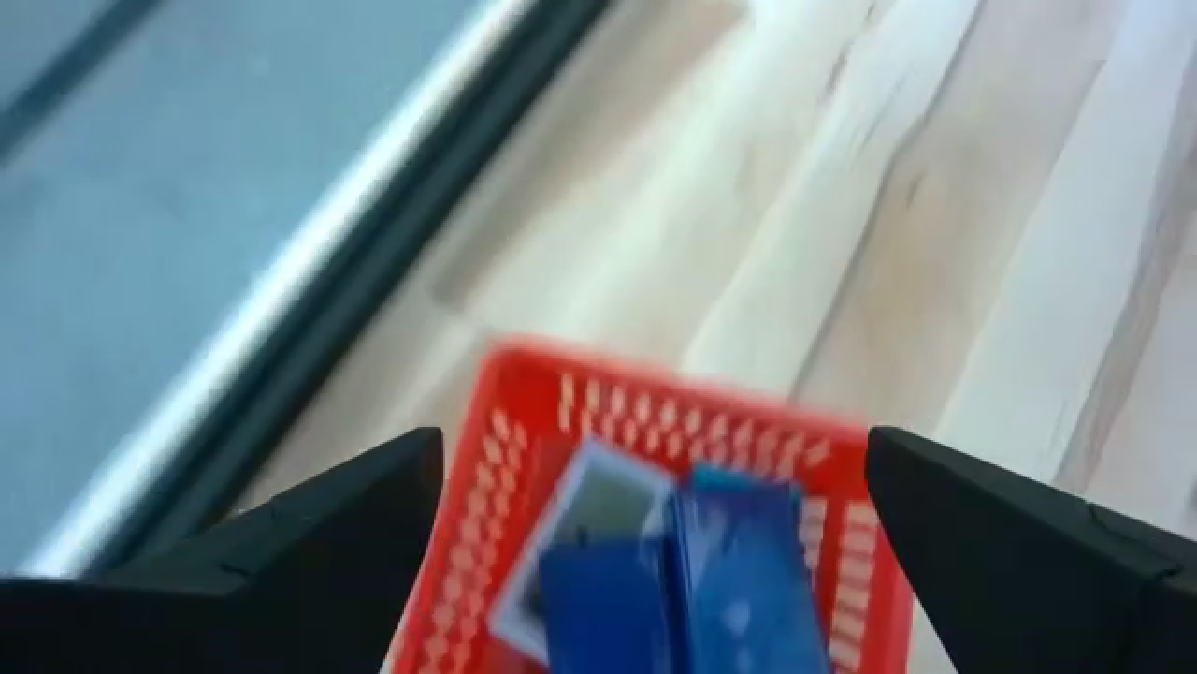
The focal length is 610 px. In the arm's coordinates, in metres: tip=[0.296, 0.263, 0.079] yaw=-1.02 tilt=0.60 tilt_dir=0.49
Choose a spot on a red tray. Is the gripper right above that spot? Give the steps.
Red tray: at (554, 395)
Where the gripper would land: (632, 464)
Error right in the image ≈ -0.021 m
Error up in the image ≈ 0.019 m
Image right, in the arm's axes = (cos(yaw), sin(yaw)) = (cos(-1.02), sin(-1.02)) = (0.523, -0.852)
Image up, in the arm's axes = (-sin(yaw), cos(yaw)) = (0.852, 0.523)
Move = error right × image right + error up × image up = -0.021 × (0.523, -0.852) + 0.019 × (0.852, 0.523) = (0.005, 0.028) m
New position = tip + move = (0.296, 0.263) + (0.005, 0.028) = (0.301, 0.291) m
Length of the move = √(0.005² + 0.028²) = 0.028 m
Lined up (within 0.02 m)? 0.028 ≥ 0.02, so no
